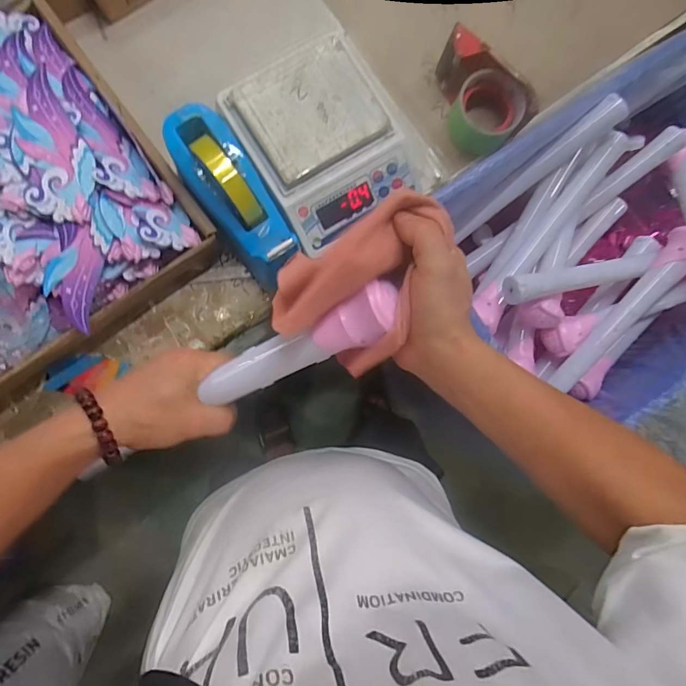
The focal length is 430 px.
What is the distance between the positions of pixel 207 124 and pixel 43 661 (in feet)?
3.86

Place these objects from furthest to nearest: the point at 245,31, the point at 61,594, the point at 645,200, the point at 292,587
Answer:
1. the point at 61,594
2. the point at 645,200
3. the point at 245,31
4. the point at 292,587

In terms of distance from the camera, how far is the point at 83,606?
111.1 cm

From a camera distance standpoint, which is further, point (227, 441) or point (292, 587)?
point (227, 441)

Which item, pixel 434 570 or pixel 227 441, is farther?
pixel 227 441

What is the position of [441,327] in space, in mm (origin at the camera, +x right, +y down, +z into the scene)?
(66, -10, 288)

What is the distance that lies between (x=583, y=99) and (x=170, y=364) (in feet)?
1.81

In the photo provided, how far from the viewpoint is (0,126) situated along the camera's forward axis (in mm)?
463

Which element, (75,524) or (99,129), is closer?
(99,129)

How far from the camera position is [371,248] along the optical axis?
0.916ft

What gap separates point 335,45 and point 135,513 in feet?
3.92

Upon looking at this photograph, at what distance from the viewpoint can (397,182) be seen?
54.4 centimetres

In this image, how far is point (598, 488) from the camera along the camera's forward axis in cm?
28.4

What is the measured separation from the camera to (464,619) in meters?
0.25

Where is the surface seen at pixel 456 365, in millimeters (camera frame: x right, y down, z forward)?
(78, 16, 298)

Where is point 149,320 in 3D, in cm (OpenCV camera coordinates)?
(-23.9, -2.8, 53.5)

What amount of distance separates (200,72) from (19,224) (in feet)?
0.99

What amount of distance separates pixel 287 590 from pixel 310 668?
51 millimetres

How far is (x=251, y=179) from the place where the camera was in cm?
48.2

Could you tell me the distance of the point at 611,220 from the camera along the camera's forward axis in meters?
0.60

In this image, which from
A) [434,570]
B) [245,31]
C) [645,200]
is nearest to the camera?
[434,570]

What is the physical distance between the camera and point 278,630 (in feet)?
0.76

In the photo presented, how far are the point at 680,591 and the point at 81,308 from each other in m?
0.54
